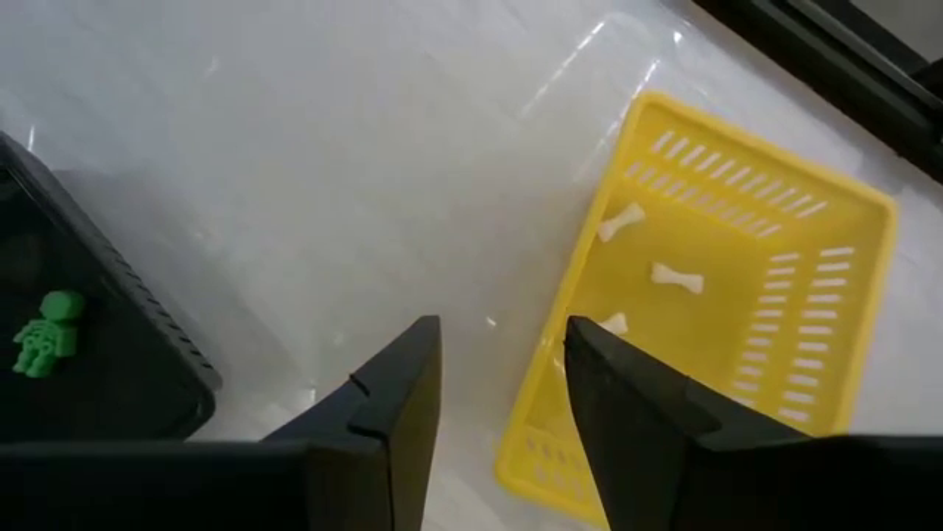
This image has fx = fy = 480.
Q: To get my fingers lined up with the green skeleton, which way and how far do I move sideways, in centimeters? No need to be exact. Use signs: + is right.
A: -18
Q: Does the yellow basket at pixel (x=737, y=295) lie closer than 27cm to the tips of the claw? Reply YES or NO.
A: YES
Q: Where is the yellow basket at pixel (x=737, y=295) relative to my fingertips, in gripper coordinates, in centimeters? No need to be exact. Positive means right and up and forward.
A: [12, -4, 11]
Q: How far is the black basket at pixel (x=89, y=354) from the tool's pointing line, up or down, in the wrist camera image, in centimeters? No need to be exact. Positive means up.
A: -5
